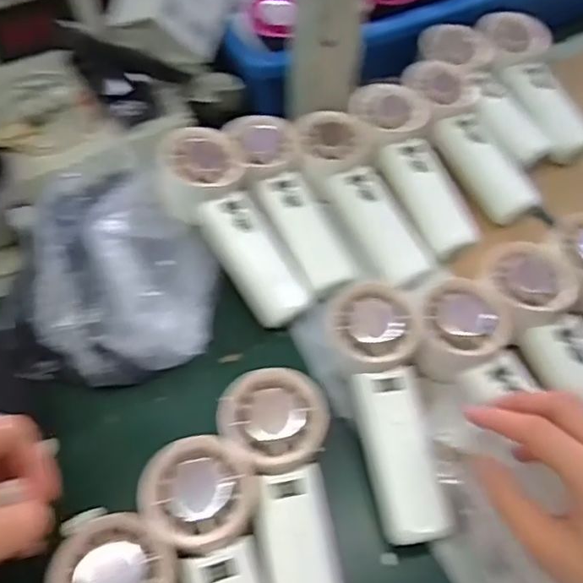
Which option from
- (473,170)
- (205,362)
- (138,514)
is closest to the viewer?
(138,514)

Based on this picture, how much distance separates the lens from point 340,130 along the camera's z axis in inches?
18.57

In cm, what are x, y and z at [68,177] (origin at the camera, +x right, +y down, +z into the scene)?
(-16.7, -8.5, 43.6)

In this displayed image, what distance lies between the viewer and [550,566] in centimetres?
29.5

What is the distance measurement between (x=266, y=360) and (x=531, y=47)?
385 millimetres

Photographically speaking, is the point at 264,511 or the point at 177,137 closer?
the point at 264,511

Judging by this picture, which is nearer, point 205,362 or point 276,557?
point 276,557

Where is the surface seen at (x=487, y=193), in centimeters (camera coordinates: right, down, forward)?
(16.1, -8.0, 47.6)

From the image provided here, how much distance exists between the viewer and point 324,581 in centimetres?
31.6

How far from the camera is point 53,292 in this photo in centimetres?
39.3

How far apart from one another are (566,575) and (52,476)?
10.37 inches

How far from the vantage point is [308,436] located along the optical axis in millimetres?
339

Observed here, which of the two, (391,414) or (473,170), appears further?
(473,170)

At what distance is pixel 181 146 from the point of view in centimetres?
43.3

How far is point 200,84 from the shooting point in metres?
0.53

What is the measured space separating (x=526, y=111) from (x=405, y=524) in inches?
14.49

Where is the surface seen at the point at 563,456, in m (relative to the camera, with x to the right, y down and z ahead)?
(0.139, 0.084, 0.295)

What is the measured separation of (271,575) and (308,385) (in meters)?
0.11

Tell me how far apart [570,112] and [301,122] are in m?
0.24

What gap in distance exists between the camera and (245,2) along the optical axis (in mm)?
508

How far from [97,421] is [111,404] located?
14 mm

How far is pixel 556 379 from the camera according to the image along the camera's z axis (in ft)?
1.23

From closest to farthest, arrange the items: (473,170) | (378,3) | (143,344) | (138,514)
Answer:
(138,514), (143,344), (473,170), (378,3)
